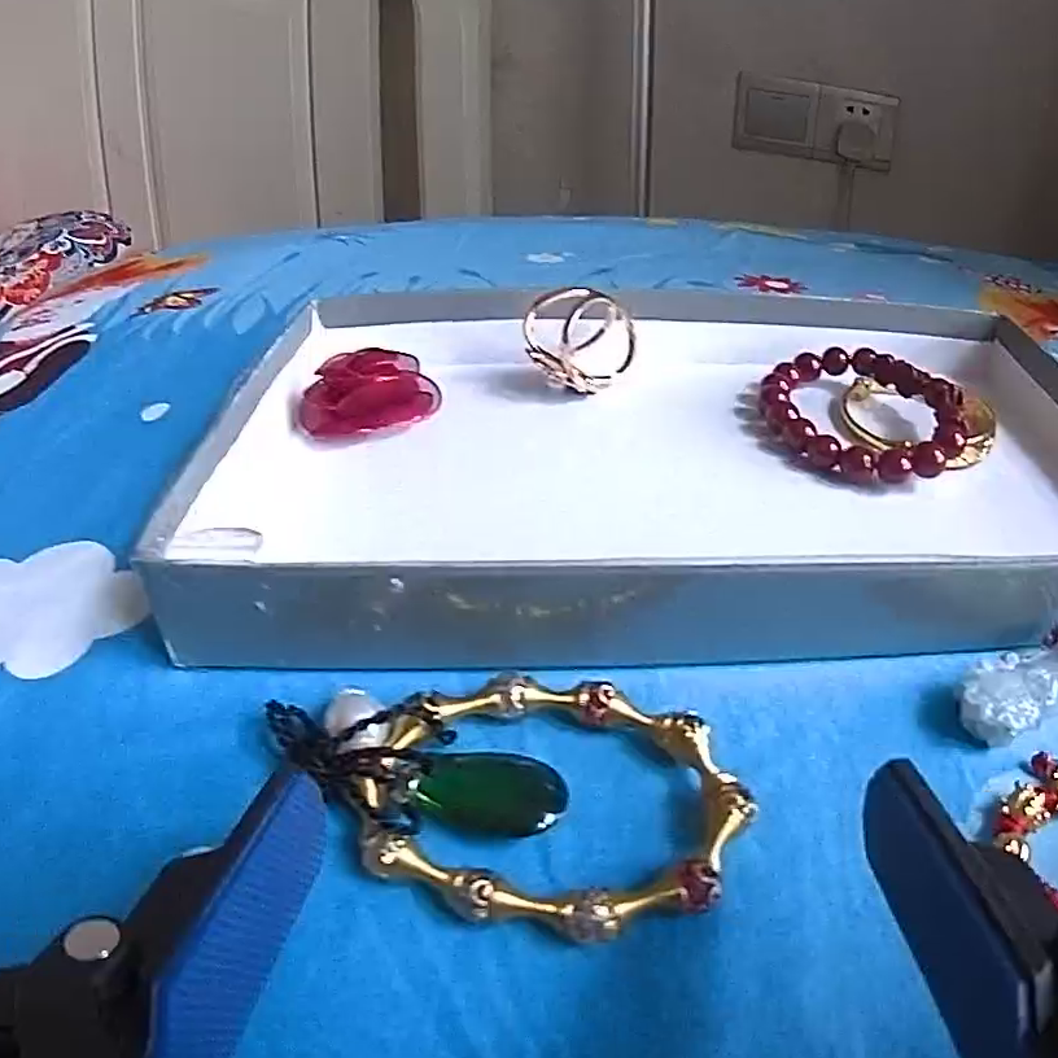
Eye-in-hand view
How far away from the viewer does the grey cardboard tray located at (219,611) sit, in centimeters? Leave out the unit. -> 16.4
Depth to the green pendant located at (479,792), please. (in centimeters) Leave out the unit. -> 14.8
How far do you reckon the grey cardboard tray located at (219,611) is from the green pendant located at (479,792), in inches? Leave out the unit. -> 2.8
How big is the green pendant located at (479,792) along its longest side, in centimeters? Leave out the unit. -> 3.0
